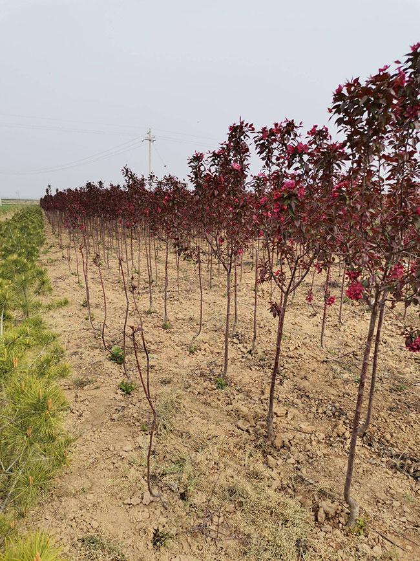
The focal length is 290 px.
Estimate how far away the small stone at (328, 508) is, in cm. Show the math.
Opposite edges: (321, 501), (333, 516)
True size ≈ 19.0 cm
Apparent size = √((333 − 321)² + (516 − 501)²) = 19 px
Depth = focal length × true size ÷ apparent size = 290 × 19.0 ÷ 19 = 290.0 cm
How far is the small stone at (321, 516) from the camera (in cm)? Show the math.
Opposite edges: (321, 507), (320, 523)
True size ≈ 15.3 cm
Apparent size = √((321 − 320)² + (523 − 507)²) = 16 px
Depth = focal length × true size ÷ apparent size = 290 × 15.3 ÷ 16 = 277.3 cm
